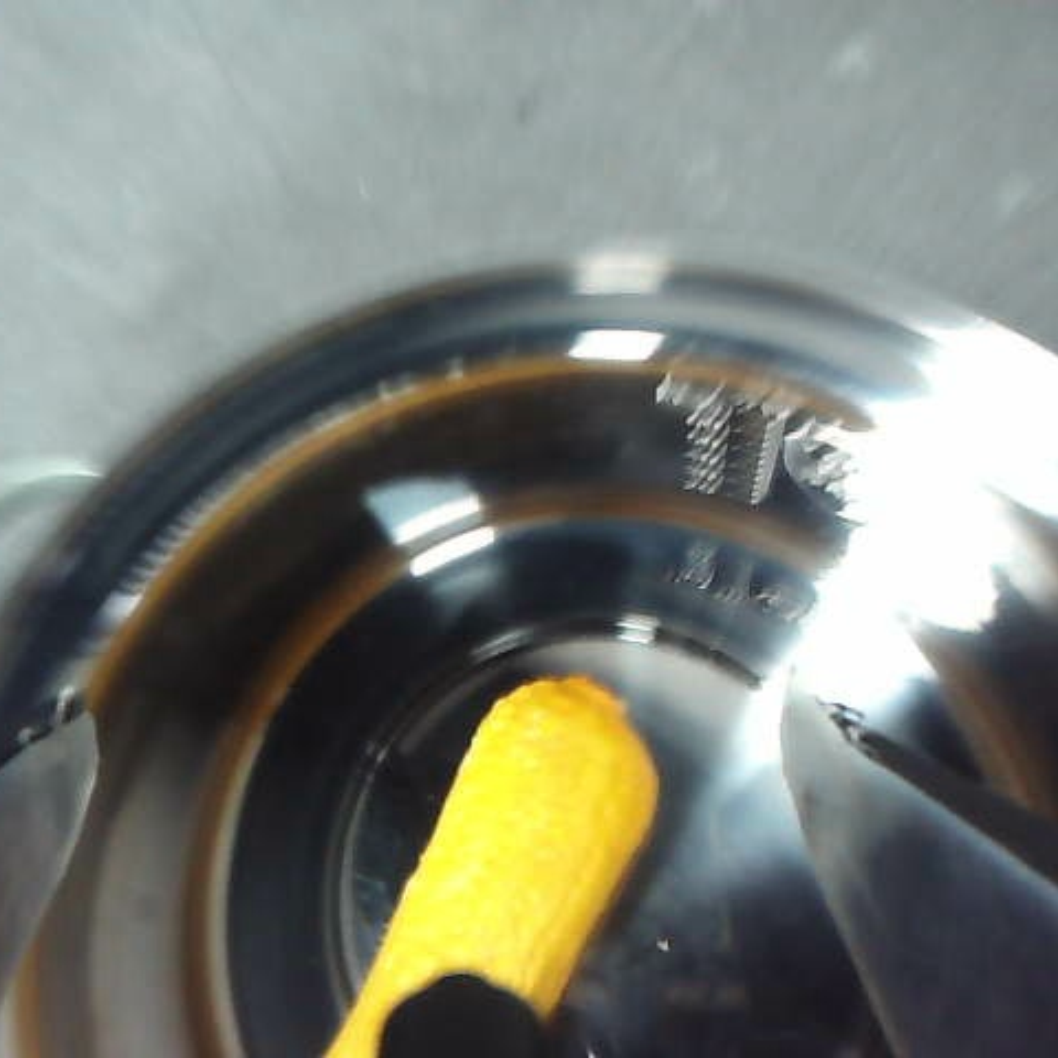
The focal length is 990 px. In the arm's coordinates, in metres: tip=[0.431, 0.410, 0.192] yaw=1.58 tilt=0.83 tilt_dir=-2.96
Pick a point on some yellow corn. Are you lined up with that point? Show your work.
Yellow corn: at (552, 799)
Where the gripper would land if lowered vertically: (508, 812)
Offset right in the image ~ 0.009 m
Offset up in the image ~ 0.003 m
Image right, in the arm's axes = (cos(yaw), sin(yaw)) = (cos(1.58), sin(1.58)) = (-0.009, 1.000)
Image up, in the arm's axes = (-sin(yaw), cos(yaw)) = (-1.000, -0.009)
Move = offset right * image right + offset up * image up = 0.009 * (-0.009, 1.000) + 0.003 * (-1.000, -0.009) = (-0.003, 0.009) m
Target = tip + move = (0.431, 0.410) + (-0.003, 0.009) = (0.428, 0.419) m
Length of the move = sqrt((-0.003)**2 + 0.009**2) = 0.009 m
Lined up (within 0.02 m)? 0.009 < 0.02, so yes
